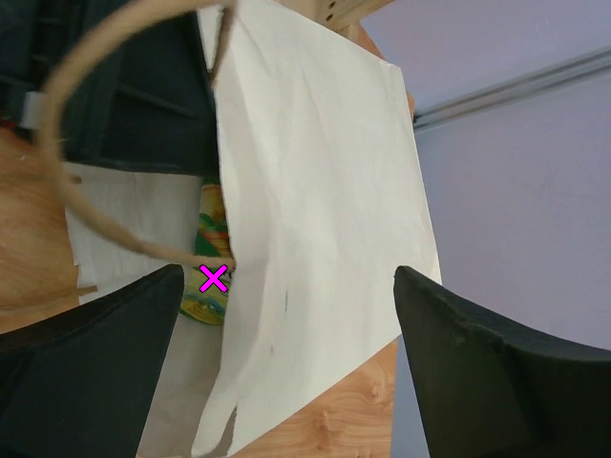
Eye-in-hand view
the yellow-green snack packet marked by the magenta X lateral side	Left
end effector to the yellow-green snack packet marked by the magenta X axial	3 inches
